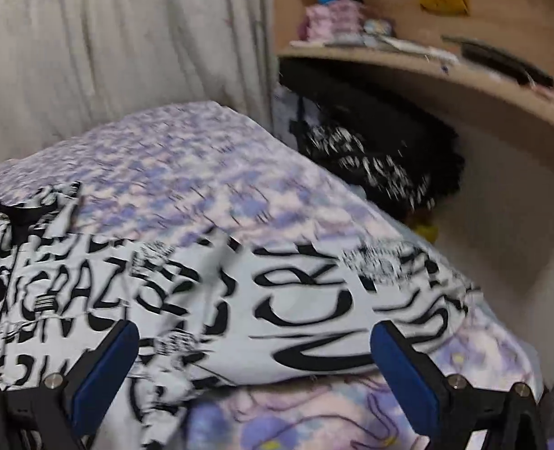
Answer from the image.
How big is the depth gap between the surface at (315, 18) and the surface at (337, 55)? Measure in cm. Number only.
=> 16.7
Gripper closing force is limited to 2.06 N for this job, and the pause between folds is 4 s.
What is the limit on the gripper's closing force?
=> The gripper's closing force is limited to 2.06 N.
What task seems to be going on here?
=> The gripper seems to be handling or folding a piece of clothing laid out on a bed.
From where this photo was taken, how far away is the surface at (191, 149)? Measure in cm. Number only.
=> 68.4
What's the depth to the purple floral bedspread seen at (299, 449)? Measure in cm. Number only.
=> 16.0
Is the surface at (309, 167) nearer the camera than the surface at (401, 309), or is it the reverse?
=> surface at (401, 309)
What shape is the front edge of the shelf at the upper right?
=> Curved and rounded
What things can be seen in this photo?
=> There is a black and white patterned garment on a bed with a floral cover, a pale curtain, a black bag, a shelf with items on it, and two gripper fingers.
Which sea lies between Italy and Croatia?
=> The Adriatic Sea lies between Italy and Croatia.
